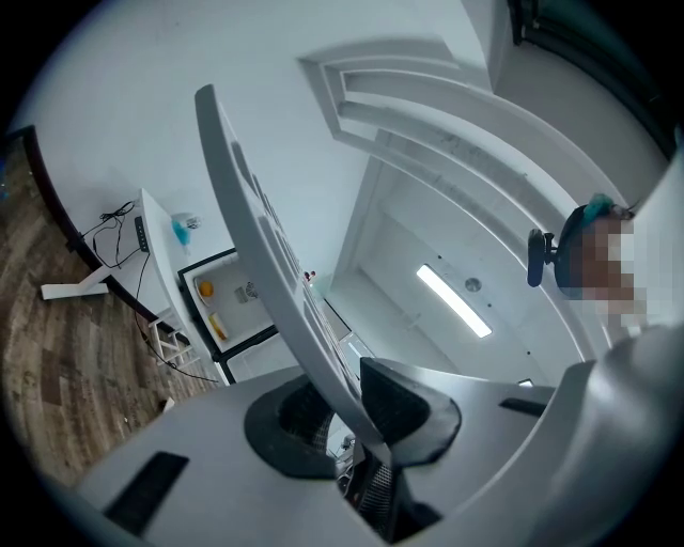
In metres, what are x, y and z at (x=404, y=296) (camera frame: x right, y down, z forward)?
(1.160, 0.388, 2.985)

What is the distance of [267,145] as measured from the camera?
0.813m

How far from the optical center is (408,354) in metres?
2.723

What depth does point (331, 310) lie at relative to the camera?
312.0 cm

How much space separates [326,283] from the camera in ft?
9.358

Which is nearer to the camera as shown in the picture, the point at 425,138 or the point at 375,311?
the point at 425,138

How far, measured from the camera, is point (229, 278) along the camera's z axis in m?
0.769

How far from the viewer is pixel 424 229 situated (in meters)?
2.094

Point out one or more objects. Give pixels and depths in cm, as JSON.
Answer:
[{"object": "shelf", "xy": [258, 236], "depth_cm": 4.7}]

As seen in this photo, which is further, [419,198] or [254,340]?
[419,198]

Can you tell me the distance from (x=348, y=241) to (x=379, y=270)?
927 millimetres

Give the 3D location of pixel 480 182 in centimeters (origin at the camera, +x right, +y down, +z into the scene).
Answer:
(151.8, -105.6, 132.2)

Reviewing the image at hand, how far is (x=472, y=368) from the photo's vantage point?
2252 mm

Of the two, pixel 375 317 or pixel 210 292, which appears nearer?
pixel 210 292

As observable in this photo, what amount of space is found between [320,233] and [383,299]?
2.098 m

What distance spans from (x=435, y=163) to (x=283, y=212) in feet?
6.170

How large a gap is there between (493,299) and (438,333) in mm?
1235

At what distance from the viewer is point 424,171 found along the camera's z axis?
2.451 ft
